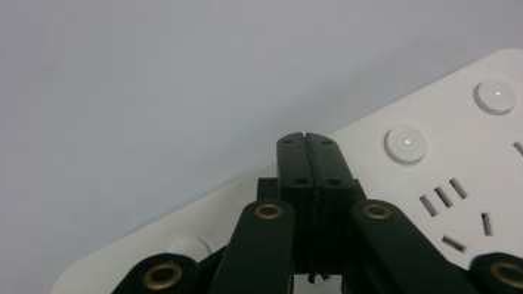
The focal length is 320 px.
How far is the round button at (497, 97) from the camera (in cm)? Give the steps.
Real size ≈ 1.5 cm
Edge pixels: (474, 97), (514, 97)
Size in pixels = 514 - 474 = 40 px
Depth = focal length · real size / size in pixels = 320 · 1.5 / 40 = 12.0 cm
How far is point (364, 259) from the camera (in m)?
0.07
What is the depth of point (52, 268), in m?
0.13
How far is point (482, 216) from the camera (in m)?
0.11
